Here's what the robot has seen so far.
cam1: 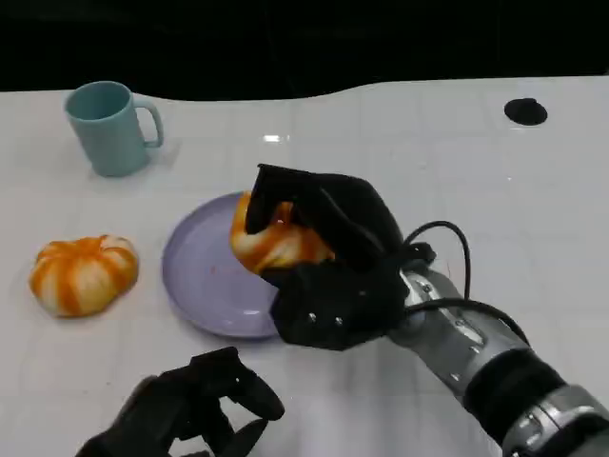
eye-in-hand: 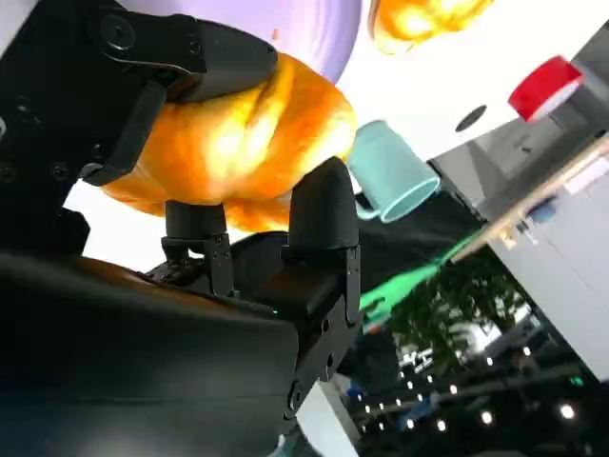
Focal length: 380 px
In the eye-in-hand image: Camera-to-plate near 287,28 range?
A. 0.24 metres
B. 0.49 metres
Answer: A
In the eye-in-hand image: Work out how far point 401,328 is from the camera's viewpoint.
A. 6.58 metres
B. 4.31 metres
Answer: B
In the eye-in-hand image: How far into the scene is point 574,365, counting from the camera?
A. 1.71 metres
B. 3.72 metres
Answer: B
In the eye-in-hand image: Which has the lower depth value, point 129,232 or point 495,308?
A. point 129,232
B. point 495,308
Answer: A
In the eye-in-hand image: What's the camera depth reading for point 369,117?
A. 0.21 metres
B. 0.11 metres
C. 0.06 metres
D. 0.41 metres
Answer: D
